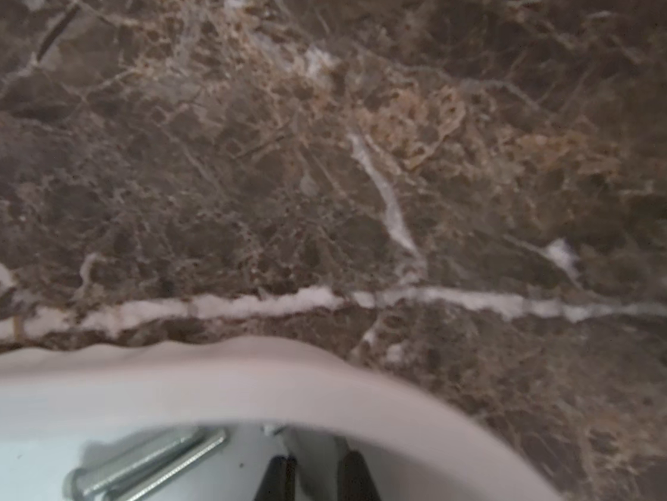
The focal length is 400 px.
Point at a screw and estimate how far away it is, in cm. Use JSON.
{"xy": [86, 482], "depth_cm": 10.5}
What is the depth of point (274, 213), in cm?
10.7
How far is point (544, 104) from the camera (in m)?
0.11
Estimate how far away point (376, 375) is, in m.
0.11
